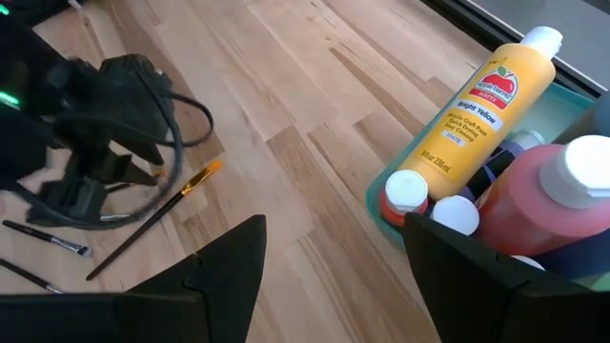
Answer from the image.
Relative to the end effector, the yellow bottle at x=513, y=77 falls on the right.
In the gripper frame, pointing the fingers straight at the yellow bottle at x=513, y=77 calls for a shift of 0.140 m right and 0.041 m up.
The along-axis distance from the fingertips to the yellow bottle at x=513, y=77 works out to 0.144 m.
